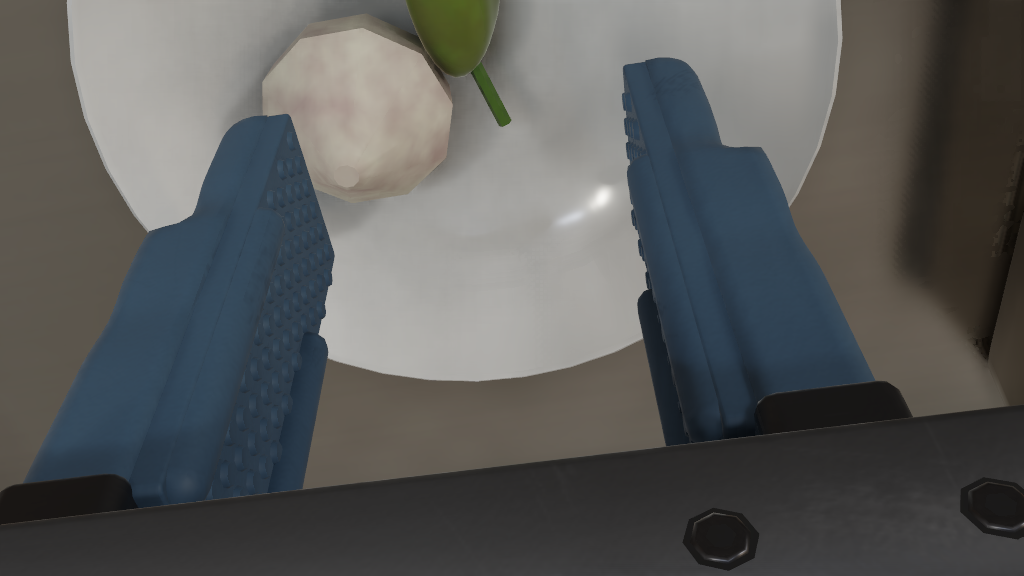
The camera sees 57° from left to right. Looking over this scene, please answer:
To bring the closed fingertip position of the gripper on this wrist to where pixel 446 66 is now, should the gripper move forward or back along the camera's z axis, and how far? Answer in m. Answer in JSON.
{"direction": "forward", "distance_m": 0.085}

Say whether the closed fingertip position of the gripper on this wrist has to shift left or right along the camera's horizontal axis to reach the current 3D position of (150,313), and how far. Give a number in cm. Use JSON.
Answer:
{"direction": "left", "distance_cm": 3.4}

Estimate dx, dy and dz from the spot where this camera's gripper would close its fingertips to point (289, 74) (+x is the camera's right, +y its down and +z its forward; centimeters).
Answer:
(-4.7, -3.2, 7.7)

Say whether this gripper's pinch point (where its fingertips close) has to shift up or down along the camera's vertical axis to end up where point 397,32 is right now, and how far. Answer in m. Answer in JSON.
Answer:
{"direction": "up", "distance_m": 0.044}

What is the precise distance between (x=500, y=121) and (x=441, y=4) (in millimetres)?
38

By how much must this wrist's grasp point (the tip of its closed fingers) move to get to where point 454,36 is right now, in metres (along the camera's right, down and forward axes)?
(-0.007, -0.042, 0.077)

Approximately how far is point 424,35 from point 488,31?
16 mm

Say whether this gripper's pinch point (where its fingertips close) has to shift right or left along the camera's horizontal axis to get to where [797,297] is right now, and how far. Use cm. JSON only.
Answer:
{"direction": "right", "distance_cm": 3.5}

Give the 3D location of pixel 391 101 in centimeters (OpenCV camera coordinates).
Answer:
(-2.9, -4.5, 22.6)

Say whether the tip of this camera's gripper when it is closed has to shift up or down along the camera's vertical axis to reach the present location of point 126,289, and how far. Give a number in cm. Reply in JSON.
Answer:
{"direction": "down", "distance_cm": 2.0}

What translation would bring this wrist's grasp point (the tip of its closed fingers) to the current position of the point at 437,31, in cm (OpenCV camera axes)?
(-1.1, -4.3, 7.7)

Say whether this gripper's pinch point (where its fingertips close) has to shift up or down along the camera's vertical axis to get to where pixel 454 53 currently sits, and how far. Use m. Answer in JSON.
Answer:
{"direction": "up", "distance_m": 0.038}

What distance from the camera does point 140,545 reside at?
6.8 cm

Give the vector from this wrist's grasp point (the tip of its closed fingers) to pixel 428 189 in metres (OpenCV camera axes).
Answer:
(-0.018, -0.009, 0.123)

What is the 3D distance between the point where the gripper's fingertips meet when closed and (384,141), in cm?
7.7

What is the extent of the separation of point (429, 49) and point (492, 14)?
0.059 feet

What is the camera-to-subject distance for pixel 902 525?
60mm

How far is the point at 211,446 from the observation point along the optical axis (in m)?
0.092

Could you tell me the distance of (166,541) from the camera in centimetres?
6.8

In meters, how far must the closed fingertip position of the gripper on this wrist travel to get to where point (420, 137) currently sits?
0.086
